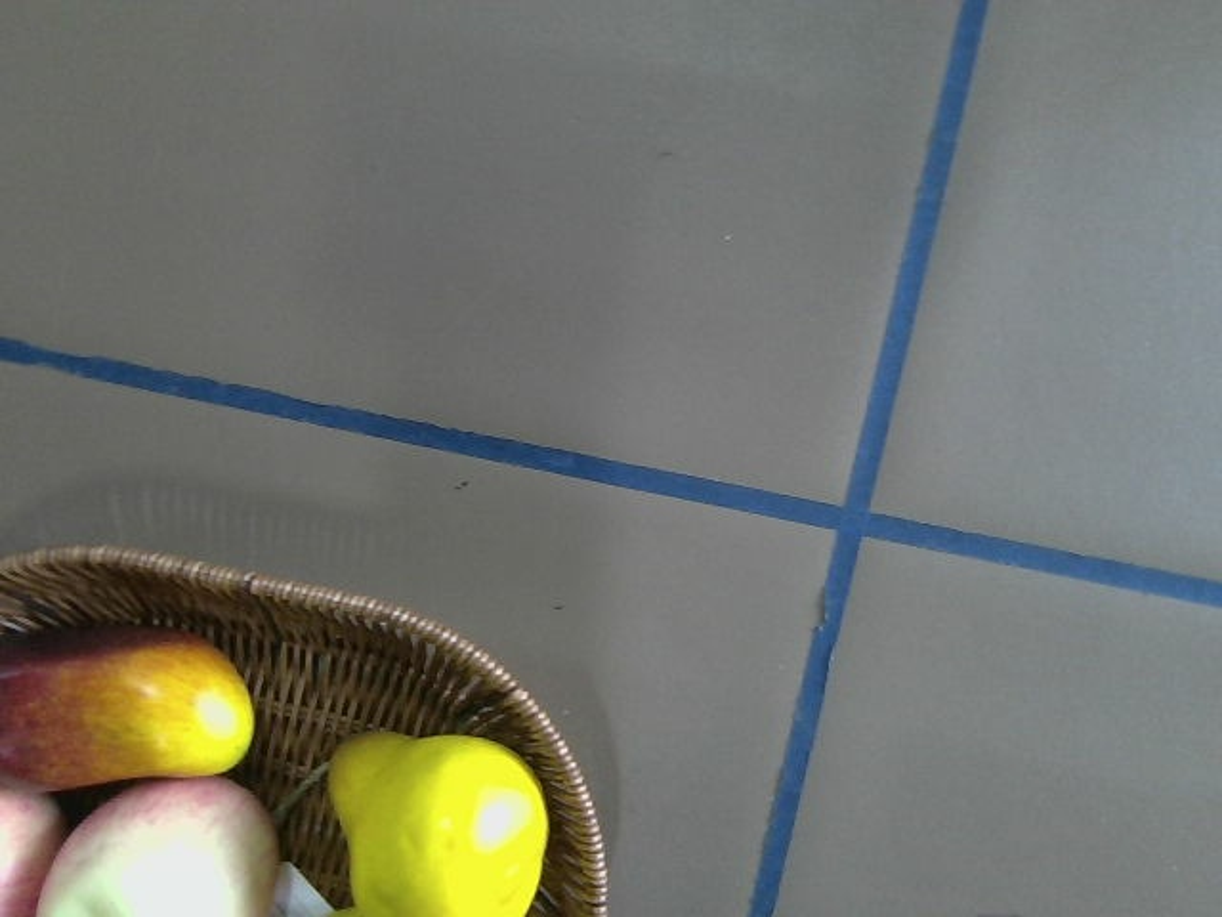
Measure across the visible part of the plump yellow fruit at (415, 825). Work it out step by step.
Real size ≈ 7.4 cm
Opposite edges: (342, 825), (547, 825)
Size in pixels = 547 - 342 = 205 px
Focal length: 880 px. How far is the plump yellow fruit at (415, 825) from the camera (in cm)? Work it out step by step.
Depth = focal length * real size / size in pixels = 880 * 7.4 / 205 = 31.8 cm
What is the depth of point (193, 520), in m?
0.376
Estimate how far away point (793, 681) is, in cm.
36.3
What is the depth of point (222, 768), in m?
0.341
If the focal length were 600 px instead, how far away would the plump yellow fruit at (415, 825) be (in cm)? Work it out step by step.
Depth = focal length * real size / size in pixels = 600 * 7.4 / 205 = 21.7 cm
